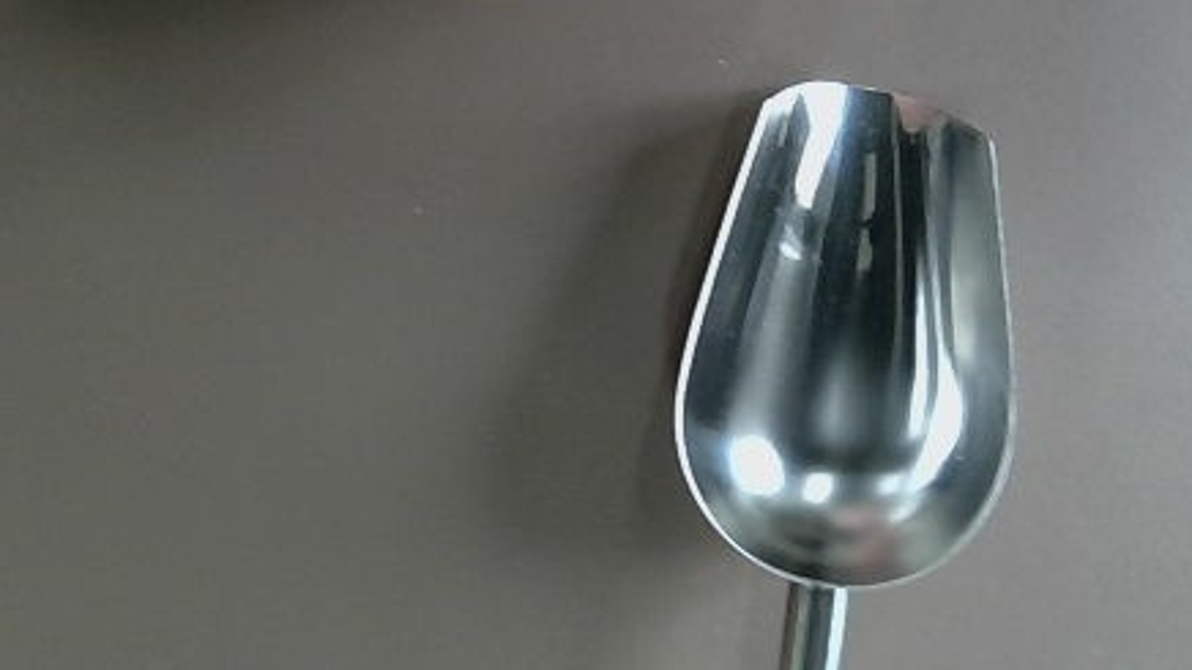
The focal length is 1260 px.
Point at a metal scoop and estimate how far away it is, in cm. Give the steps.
Location: (846, 370)
Endpoints: (698, 501), (991, 501)
Apparent size = 991 - 698 = 293 px
Physical size ≈ 8.5 cm
Depth = focal length · physical size / apparent size = 1260 · 8.5 / 293 = 36.6 cm
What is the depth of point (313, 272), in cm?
36.5
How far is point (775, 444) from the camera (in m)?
0.365
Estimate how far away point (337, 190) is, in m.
0.363
